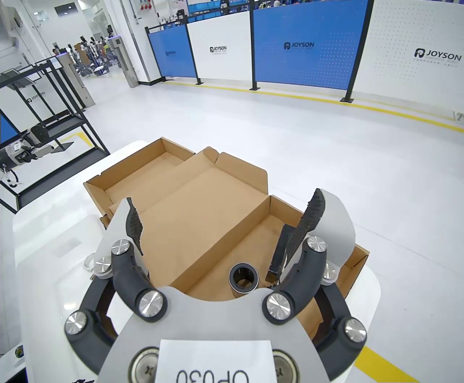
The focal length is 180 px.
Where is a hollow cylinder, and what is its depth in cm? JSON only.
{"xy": [242, 277], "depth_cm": 32.3}
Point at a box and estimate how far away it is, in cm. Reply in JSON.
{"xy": [188, 214], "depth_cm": 41.0}
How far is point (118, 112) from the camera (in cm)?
323.2
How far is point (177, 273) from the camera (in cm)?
31.6
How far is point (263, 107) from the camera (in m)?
2.319
